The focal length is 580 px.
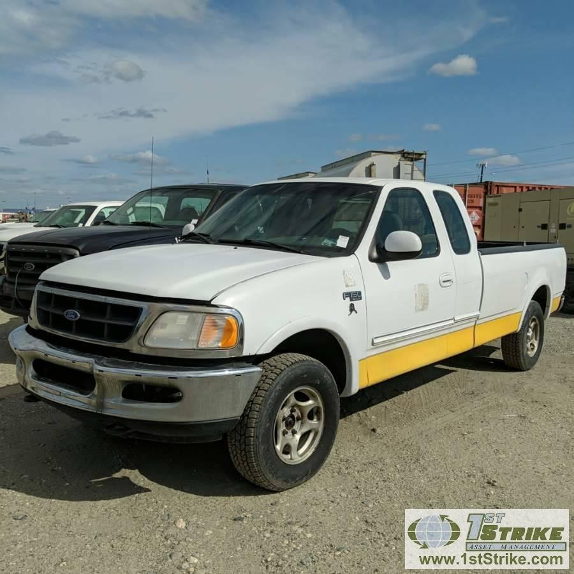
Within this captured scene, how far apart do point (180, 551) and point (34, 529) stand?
2.68ft

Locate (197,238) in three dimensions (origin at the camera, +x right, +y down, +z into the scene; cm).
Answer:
(-70, -38, 457)

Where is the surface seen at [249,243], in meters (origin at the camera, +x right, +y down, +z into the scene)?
(-0.27, -0.32, 4.22)

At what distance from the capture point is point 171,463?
3912 mm

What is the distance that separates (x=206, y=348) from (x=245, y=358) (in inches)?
9.7

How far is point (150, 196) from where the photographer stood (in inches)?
314

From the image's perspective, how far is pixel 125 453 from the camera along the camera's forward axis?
4.01 m

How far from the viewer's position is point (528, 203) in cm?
1411

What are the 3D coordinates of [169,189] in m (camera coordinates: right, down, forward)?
(-1.60, -1.34, 7.96)

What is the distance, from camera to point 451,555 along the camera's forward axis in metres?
2.99

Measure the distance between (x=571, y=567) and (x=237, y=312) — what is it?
6.84 ft

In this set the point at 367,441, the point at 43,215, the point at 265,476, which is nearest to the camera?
the point at 265,476

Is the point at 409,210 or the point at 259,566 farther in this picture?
the point at 409,210

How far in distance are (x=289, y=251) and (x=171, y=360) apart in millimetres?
1236

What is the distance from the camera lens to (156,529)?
309 centimetres

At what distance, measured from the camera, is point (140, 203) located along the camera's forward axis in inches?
316

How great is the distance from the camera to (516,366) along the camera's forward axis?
630cm

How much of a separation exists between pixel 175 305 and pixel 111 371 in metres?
0.47

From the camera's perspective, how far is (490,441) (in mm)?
4359

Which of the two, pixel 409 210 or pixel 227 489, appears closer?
pixel 227 489

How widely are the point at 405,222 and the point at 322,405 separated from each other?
170 centimetres

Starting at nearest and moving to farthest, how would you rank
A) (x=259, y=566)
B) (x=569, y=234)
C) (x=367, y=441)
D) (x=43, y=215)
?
(x=259, y=566) → (x=367, y=441) → (x=569, y=234) → (x=43, y=215)
